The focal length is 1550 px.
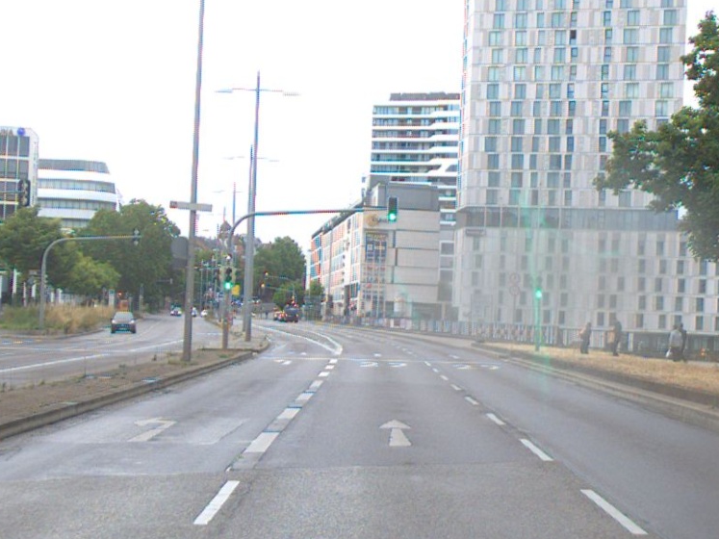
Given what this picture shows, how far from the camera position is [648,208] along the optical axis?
45.1 metres

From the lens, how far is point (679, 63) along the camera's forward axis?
43689 mm

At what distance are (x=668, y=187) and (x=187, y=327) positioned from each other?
569 inches

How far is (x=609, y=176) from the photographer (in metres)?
43.8

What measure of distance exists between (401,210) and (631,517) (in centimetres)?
4910

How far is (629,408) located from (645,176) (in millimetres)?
16018

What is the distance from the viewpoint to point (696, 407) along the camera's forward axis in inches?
1010

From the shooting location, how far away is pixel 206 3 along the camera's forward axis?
45.1 meters

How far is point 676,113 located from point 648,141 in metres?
2.02

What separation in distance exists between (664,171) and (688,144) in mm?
1661

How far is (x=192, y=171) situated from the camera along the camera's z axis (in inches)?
1765

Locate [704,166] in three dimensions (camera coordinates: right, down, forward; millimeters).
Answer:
(10231, -2889, 45833)

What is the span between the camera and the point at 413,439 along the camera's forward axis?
783 inches

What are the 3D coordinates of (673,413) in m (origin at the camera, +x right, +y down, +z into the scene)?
(5.57, 2.44, 27.34)

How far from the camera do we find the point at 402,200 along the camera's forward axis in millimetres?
61507

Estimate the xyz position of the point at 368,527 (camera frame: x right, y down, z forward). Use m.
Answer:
(0.07, 1.84, 11.56)

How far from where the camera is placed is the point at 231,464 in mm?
16327
